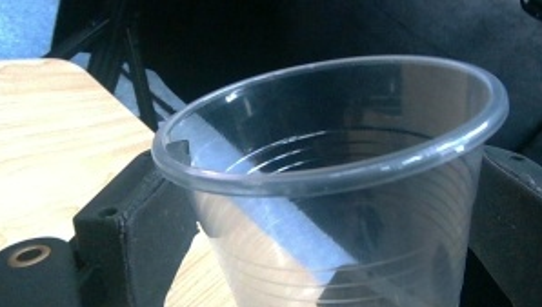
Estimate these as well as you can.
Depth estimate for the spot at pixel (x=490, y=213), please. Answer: 0.085 meters.
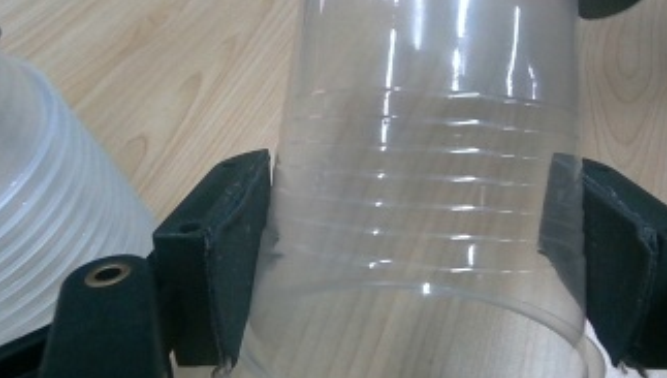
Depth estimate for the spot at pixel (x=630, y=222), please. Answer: 0.065 meters.
